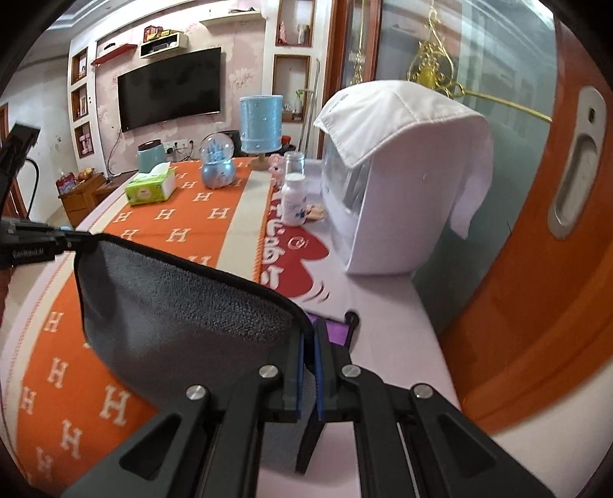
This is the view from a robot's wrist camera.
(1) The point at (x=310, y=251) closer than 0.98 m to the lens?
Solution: Yes.
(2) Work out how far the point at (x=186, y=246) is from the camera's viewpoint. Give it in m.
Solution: 0.413 m.
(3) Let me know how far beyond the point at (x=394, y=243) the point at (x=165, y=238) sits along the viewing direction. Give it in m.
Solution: 0.103 m.
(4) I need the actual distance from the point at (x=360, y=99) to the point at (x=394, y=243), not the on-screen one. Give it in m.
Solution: 0.208 m.
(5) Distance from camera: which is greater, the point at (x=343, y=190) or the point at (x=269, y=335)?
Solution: The point at (x=343, y=190).
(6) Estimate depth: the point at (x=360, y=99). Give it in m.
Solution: 0.239 m.
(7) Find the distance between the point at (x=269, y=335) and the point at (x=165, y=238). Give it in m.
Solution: 0.412 m.
